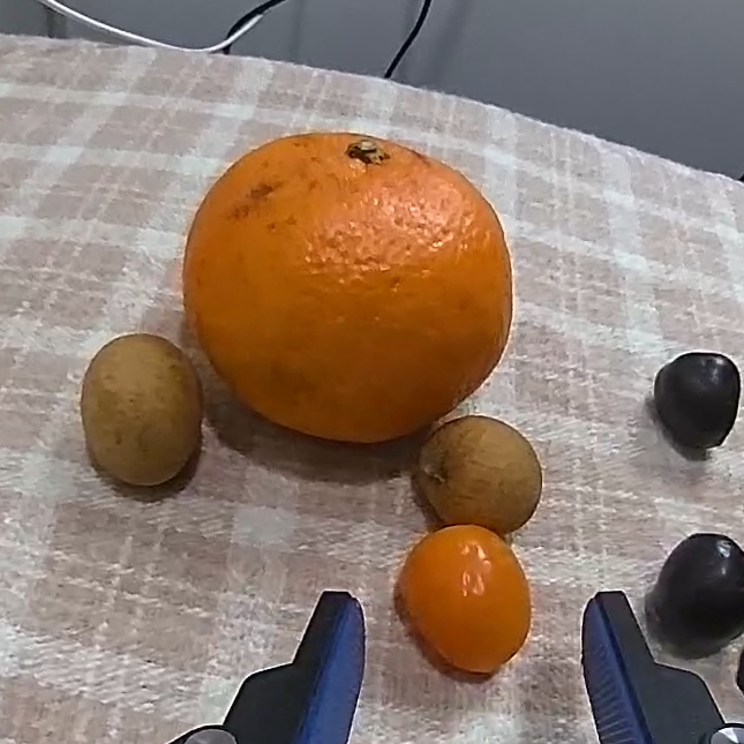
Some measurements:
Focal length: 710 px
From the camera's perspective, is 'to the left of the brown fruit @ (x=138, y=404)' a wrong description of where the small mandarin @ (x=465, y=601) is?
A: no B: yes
B

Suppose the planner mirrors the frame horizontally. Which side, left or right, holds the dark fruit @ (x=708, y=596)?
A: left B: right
A

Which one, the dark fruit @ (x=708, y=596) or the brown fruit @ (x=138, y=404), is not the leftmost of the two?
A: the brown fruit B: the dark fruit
B

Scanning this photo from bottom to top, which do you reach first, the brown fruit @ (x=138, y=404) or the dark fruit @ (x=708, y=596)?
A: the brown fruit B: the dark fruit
B

